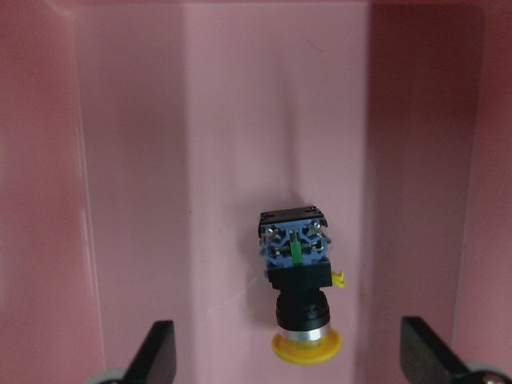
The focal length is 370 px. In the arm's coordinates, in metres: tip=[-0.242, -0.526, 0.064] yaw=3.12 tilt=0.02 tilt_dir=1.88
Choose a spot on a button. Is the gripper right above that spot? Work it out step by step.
Button: at (295, 281)
Where the gripper would land: (280, 296)
Gap right in the picture ≈ 0.007 m
Gap up in the picture ≈ 0.009 m
Picture right, in the arm's axes = (cos(yaw), sin(yaw)) = (cos(3.12), sin(3.12)) = (-1.000, 0.022)
Picture up, in the arm's axes = (-sin(yaw), cos(yaw)) = (-0.022, -1.000)
Move = gap right · picture right + gap up · picture up = 0.007 · (-1.000, 0.022) + 0.009 · (-0.022, -1.000) = (-0.007, -0.009) m
Target = tip + move = (-0.242, -0.526) + (-0.007, -0.009) = (-0.249, -0.535) m
Distance to move = √((-0.007)² + (-0.009)²) = 0.011 m
Lined up (within 0.02 m)? 0.011 < 0.02, so yes
